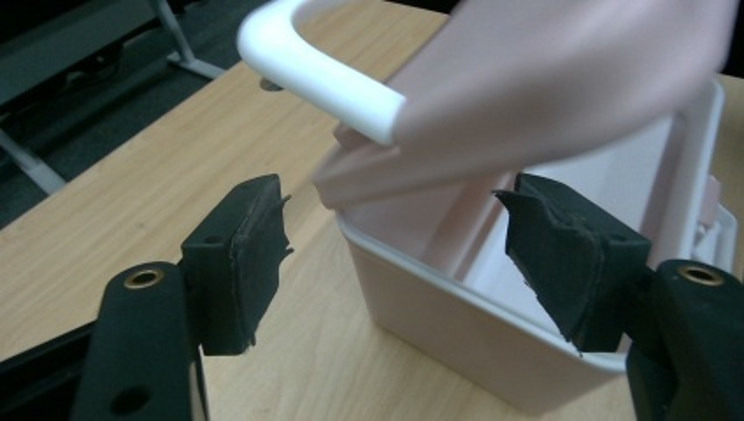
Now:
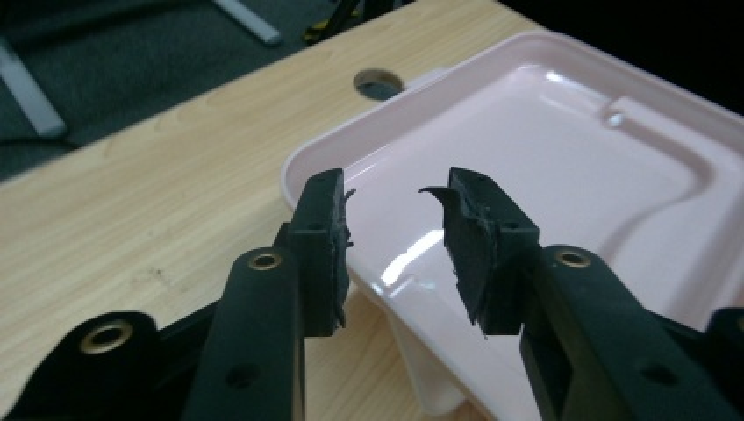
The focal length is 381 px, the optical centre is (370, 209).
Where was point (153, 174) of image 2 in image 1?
[131, 174]
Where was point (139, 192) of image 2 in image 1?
[124, 186]
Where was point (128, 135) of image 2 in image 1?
[112, 157]
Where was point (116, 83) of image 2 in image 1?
hidden
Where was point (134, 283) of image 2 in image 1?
[128, 234]
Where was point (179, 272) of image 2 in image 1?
[155, 222]
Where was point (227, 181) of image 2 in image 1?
[179, 166]
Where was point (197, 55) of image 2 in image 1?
hidden
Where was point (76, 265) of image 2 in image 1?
[92, 233]
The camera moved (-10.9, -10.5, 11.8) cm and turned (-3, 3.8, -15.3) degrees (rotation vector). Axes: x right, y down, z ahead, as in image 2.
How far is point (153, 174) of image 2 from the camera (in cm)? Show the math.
In image 1: (131, 174)
Lens distortion: small
With the camera's turn undone = (131, 174) rotated by (3, -3.8, 15.3) degrees = (113, 83)
Parallax in y = 83 - 174 = -91 px
Pixels from centre = 83 - 209 = -126 px
Depth = (focal length * move down - pixels from centre * move ahead) / parallax = (381 * (-10.5) - (-126) * 11.8) / (-91) = (-4000.5 - (-1486.8)) / (-91) = -2513.7 / (-91) = 27.6 cm
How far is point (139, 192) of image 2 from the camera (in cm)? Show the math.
In image 1: (124, 186)
Lens distortion: small
With the camera's turn undone = (124, 186) rotated by (3, -3.8, 15.3) degrees = (103, 93)
Parallax in y = 93 - 192 = -99 px
Pixels from centre = 93 - 209 = -116 px
Depth = (focal length * move down - pixels from centre * move ahead) / parallax = (381 * (-10.5) - (-116) * 11.8) / (-99) = (-4000.5 - (-1368.8)) / (-99) = -2631.7 / (-99) = 26.6 cm
